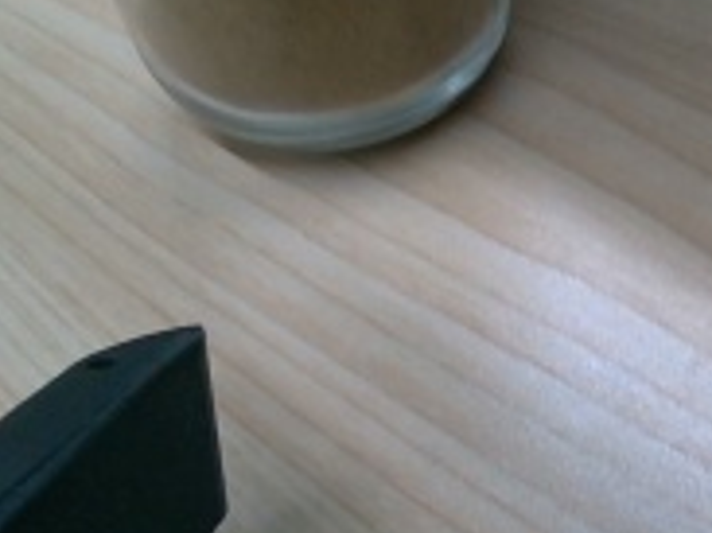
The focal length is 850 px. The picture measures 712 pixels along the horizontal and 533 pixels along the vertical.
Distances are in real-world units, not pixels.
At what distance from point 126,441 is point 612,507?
0.063 m

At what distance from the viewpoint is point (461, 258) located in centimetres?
13.6

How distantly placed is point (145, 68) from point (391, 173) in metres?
0.048

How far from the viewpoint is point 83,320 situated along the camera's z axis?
0.140 m

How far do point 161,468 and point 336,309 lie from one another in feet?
0.193

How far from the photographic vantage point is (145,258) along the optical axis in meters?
0.146

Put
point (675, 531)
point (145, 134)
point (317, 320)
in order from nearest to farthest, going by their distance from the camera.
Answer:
point (675, 531) < point (317, 320) < point (145, 134)

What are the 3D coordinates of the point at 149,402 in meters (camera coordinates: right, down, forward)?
(-0.017, 0.012, 0.077)

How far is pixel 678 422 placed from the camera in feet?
0.366

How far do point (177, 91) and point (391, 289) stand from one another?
5.3cm

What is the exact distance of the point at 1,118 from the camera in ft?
0.569

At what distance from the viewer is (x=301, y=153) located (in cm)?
15.6

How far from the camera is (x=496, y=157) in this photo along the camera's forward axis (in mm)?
149

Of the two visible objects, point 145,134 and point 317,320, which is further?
point 145,134

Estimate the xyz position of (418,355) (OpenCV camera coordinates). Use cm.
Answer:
(1.0, 1.3, 12.6)

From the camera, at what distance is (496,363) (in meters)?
0.122

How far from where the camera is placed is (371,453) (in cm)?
11.7

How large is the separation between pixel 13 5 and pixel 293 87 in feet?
0.274

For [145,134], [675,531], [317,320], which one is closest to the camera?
[675,531]

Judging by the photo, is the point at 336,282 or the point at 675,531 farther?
the point at 336,282

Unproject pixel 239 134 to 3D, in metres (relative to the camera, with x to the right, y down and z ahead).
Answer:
(-0.019, -0.023, 0.153)

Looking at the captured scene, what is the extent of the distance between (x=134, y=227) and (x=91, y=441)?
8.5 cm

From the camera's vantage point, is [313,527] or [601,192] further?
[601,192]
